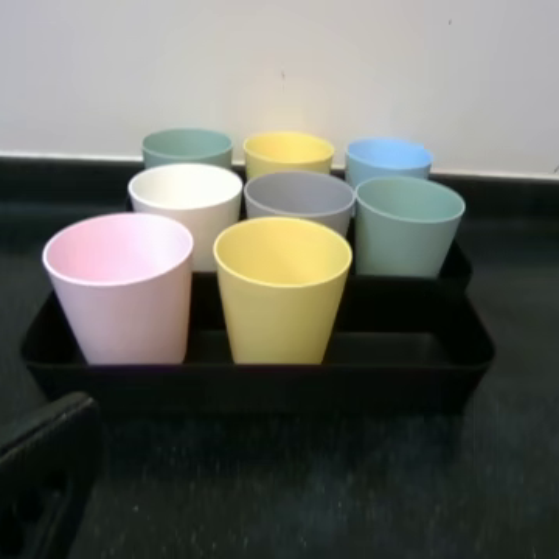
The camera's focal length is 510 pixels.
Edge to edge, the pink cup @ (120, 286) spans 6.6 cm.
